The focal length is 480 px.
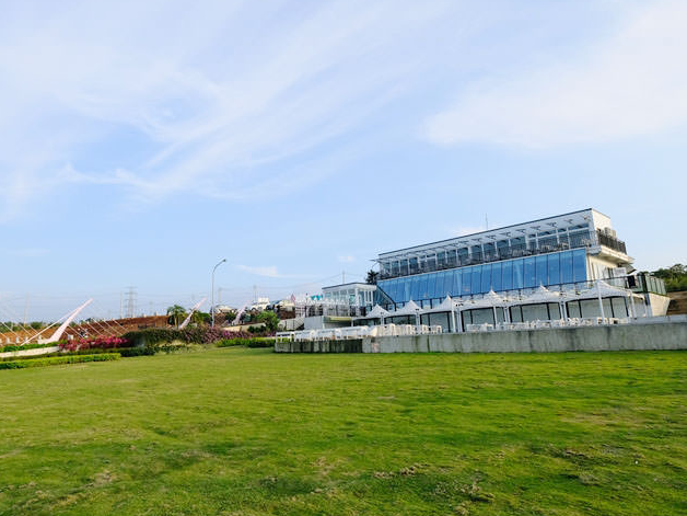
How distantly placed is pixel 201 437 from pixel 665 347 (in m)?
16.0

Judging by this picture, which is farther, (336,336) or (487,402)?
(336,336)

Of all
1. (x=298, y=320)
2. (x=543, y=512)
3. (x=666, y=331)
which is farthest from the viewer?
(x=298, y=320)

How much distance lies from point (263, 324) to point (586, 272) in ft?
118

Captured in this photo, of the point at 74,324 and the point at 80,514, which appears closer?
the point at 80,514

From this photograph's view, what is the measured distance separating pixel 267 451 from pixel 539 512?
358 cm

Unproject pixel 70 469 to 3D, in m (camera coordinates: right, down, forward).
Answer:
(-3.56, 2.75, 6.09)

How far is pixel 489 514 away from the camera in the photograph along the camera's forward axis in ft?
14.6

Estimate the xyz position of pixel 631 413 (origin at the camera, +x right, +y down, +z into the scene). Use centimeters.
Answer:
(460, 251, 822)

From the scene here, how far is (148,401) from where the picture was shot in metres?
11.7

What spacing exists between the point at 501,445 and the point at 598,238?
49102mm

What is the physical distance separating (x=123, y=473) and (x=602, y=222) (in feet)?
185

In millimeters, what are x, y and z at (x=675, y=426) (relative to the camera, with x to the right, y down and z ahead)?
(4658, 2385, 7268)

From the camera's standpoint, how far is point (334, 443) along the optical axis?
6998 mm

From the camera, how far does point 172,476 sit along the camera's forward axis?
576 cm

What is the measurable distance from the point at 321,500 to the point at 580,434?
4115mm

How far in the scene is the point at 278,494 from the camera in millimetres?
5036

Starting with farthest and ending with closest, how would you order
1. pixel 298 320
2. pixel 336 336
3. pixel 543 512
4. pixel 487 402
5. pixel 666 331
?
pixel 298 320, pixel 336 336, pixel 666 331, pixel 487 402, pixel 543 512

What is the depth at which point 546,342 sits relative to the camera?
64.6 feet

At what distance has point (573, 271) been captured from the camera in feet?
152

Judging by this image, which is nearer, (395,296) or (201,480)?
(201,480)

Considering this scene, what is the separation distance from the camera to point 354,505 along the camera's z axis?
471 centimetres

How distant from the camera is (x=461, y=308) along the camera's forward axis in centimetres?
3441
